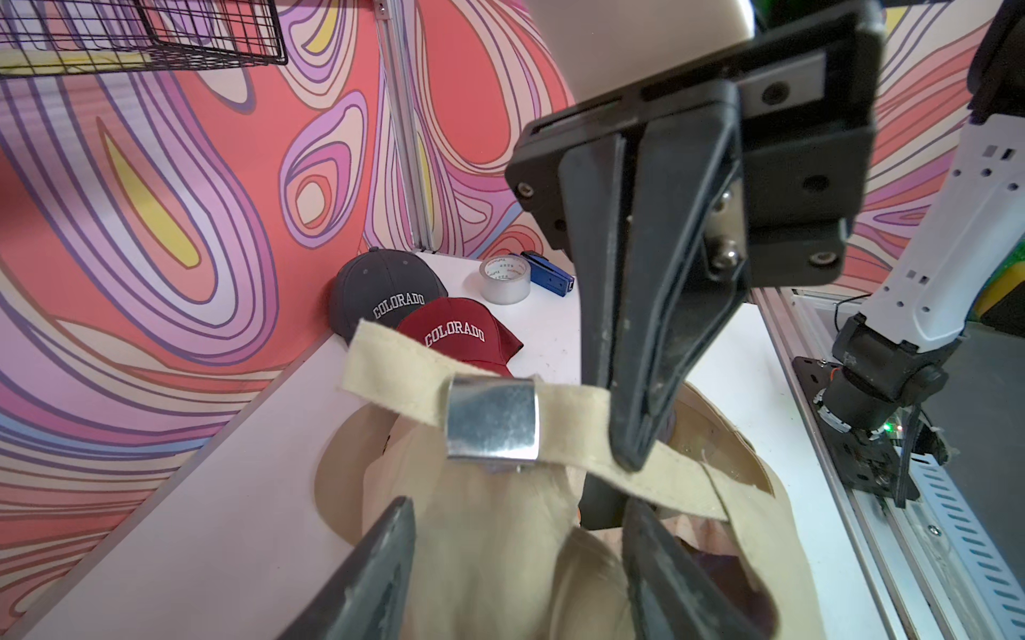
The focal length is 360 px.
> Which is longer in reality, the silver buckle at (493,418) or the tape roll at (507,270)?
the tape roll
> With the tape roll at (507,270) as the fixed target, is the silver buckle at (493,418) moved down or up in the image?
up
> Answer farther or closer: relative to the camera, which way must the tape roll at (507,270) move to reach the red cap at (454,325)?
closer
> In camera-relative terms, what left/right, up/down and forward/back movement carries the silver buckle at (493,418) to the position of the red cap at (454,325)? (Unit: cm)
left: 7.3 cm, up: 1.0 cm and forward: 38.1 cm
